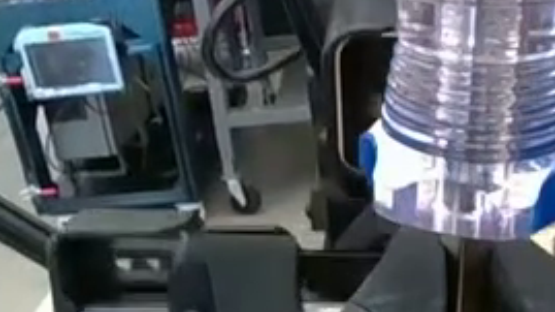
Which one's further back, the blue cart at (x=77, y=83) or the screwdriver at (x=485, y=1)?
the blue cart

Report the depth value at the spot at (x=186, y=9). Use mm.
2448 mm

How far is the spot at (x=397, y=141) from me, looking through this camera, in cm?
8.5 cm

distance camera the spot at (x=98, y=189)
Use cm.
263.2 cm

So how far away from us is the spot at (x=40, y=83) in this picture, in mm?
2311 mm

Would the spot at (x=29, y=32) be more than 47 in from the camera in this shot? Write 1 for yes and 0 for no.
1

